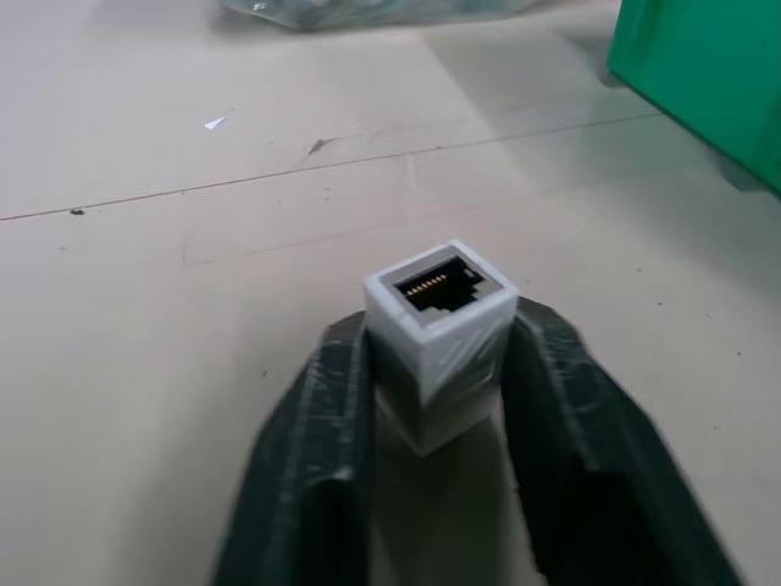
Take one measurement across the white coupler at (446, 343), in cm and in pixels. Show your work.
Physical size: about 3.2 cm
Endpoints: (409, 259), (480, 421)
Size in the image = sqrt((480 - 409)^2 + (421 - 259)^2) = 177 px
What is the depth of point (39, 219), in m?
0.147
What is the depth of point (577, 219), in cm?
15.0
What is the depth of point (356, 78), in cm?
21.8
